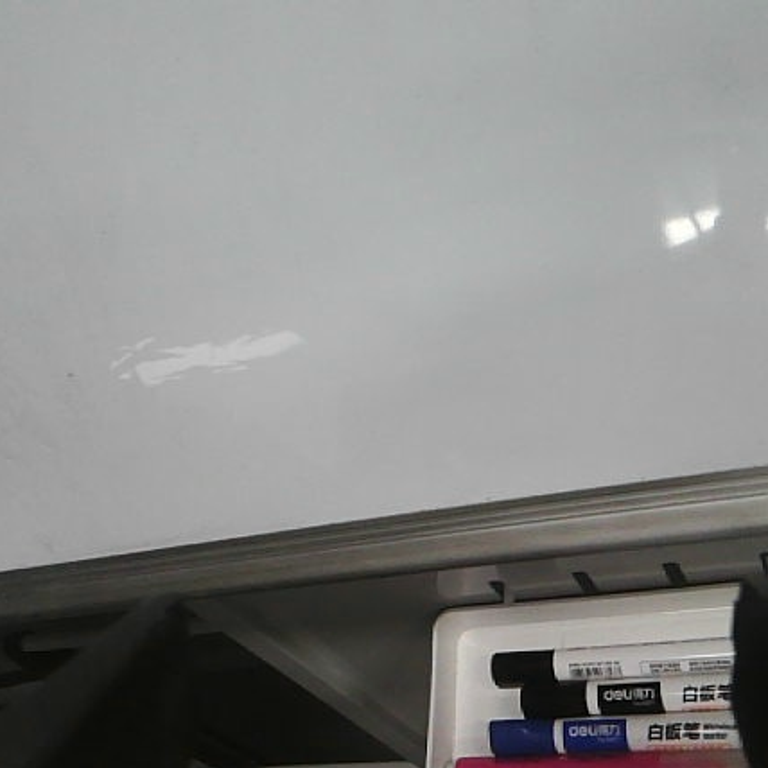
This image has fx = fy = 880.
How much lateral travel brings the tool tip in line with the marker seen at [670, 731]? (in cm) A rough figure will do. right by 9 centimetres
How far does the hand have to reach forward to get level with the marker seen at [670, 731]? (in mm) 202 millimetres
